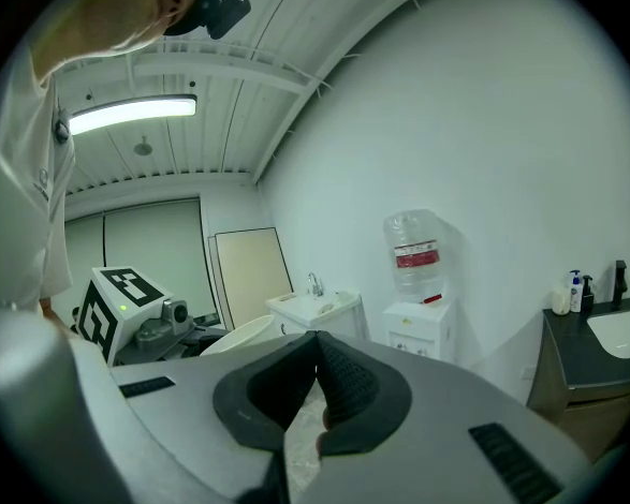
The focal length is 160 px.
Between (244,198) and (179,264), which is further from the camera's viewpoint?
(244,198)

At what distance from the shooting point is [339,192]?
1285 mm

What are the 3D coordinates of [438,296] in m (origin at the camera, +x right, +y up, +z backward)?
(0.567, -0.206, -0.628)

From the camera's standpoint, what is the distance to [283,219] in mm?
2180

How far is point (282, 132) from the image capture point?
164.3 cm

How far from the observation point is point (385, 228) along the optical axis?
0.767m

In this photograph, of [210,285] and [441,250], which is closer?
[441,250]

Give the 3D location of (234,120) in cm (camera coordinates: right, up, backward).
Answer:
(-92.7, 151.3, -144.7)

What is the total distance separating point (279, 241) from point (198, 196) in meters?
1.604

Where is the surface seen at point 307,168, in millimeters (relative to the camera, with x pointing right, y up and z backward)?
(-79, 872, -1586)

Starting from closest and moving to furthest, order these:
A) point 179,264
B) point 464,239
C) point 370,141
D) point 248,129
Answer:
point 464,239, point 370,141, point 248,129, point 179,264

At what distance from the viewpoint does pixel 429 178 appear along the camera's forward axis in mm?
726

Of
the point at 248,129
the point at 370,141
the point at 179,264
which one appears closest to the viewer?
the point at 370,141

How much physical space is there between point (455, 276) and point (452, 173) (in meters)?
0.527

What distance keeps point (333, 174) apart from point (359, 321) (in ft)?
4.140

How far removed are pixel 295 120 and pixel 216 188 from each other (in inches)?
65.40

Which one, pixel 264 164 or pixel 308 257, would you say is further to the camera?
pixel 264 164

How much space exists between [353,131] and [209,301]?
2.764 metres

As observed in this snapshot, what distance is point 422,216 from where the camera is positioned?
0.633m

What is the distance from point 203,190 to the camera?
2232 mm

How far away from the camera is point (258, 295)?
6.582ft

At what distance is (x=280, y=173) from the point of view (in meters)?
2.075

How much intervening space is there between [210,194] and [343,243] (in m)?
2.320
